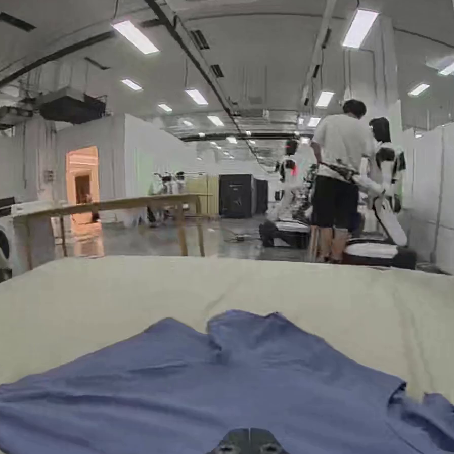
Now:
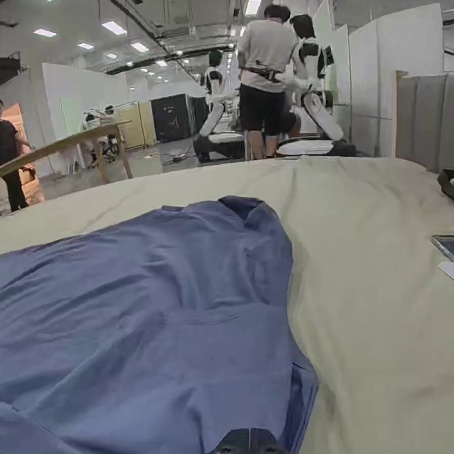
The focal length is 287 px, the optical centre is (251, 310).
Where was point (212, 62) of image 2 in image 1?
[288, 150]
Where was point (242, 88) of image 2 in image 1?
[317, 182]
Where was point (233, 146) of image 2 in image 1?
[297, 236]
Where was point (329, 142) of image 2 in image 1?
[394, 247]
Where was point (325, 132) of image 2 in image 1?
[390, 236]
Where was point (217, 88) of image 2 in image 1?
[290, 177]
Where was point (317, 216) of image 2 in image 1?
[441, 343]
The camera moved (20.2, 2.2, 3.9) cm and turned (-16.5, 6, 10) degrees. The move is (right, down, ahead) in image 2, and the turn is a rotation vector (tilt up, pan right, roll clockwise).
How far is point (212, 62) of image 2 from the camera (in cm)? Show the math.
In image 1: (288, 150)
Lens distortion: too large to triangulate
Depth by eye ≈ 273.5 cm
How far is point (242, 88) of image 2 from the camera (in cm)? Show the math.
In image 1: (317, 182)
Lens distortion: too large to triangulate
Depth by eye ≈ 199.2 cm
